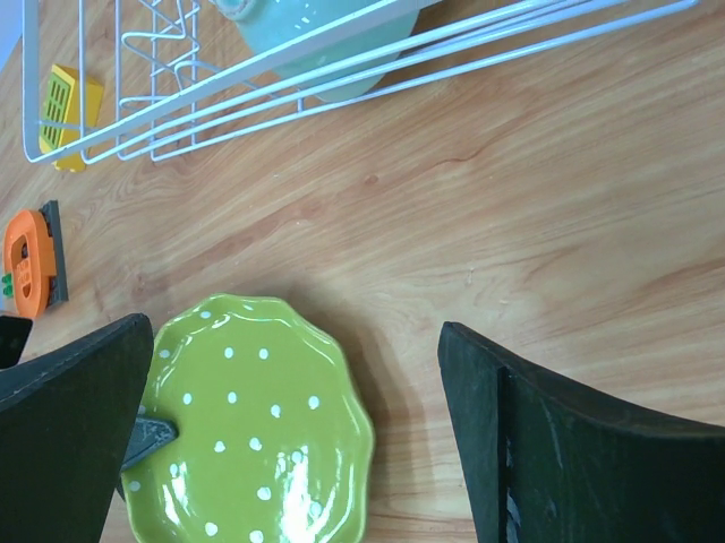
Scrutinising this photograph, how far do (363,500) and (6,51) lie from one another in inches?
31.66

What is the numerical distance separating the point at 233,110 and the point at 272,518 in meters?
0.287

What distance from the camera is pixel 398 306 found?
10.98 inches

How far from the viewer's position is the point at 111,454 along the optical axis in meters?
0.115

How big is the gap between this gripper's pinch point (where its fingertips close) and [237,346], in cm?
18.3

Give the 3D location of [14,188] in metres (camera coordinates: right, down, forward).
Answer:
(-0.510, -0.122, 0.658)

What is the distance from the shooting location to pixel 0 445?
0.241 ft

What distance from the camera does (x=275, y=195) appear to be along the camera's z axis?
336 mm

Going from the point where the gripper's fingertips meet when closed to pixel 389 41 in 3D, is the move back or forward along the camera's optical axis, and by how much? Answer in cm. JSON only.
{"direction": "forward", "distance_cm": 6.5}

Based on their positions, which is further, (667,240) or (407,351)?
(407,351)

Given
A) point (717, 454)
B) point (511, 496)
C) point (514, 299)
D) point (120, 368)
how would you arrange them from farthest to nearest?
point (514, 299) → point (120, 368) → point (511, 496) → point (717, 454)

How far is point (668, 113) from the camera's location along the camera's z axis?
8.09 inches

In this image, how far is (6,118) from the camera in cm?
67.4

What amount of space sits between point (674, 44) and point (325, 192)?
18.5 cm

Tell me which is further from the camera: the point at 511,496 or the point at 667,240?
the point at 667,240

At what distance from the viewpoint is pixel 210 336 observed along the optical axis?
1.075 feet

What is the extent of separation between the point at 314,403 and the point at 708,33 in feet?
0.818

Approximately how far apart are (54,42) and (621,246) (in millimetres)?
663

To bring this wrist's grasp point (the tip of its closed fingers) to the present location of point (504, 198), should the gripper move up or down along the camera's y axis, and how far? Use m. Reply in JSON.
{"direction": "up", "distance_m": 0.053}

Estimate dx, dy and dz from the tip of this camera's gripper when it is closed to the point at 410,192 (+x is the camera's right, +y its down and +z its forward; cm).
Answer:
(4.7, -6.1, 12.6)

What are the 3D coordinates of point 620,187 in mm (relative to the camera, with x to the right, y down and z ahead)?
(108, -36, 216)

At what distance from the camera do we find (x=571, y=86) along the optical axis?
0.226 meters

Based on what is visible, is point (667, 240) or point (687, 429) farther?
point (667, 240)

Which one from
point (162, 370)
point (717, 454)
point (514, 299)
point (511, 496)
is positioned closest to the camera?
point (717, 454)

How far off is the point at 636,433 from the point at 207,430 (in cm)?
30.9

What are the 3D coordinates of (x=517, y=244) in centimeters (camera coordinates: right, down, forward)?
(7.3, -1.3, 24.1)

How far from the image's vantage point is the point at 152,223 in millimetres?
432
